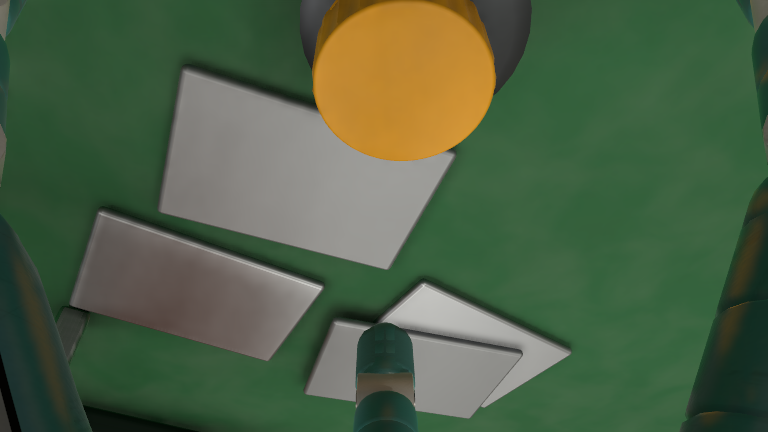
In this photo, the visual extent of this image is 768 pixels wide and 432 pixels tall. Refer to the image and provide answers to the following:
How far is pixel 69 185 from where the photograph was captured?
0.29 m

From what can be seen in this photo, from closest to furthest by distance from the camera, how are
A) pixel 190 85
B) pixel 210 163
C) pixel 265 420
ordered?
pixel 190 85, pixel 210 163, pixel 265 420

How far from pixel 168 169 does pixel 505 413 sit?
32.1cm

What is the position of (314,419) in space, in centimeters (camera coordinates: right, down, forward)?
(-5.5, 16.1, 45.8)

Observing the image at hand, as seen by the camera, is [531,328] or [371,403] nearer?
[371,403]

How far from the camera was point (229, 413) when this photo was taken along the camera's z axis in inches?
17.70

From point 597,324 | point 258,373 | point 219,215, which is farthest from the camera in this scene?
point 258,373

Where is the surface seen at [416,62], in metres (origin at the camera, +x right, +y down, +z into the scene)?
(0.009, -0.042, 0.159)

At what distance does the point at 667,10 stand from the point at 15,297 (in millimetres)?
249

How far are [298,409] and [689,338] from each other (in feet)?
0.94

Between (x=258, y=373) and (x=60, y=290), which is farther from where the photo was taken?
(x=258, y=373)

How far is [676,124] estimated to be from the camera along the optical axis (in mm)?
271

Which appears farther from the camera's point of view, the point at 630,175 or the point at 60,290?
the point at 60,290

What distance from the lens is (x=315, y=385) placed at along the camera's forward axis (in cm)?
40.1

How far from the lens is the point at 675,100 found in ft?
0.86

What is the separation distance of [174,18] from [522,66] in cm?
14.6

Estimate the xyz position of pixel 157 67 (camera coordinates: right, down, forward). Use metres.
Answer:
(-0.097, -0.064, 0.248)

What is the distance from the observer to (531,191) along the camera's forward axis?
29.8 centimetres

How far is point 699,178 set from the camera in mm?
294

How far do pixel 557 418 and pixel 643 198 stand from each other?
0.23m

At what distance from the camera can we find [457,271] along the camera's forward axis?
0.34 m

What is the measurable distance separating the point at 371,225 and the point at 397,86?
0.484 ft

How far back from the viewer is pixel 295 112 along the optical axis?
25.7cm
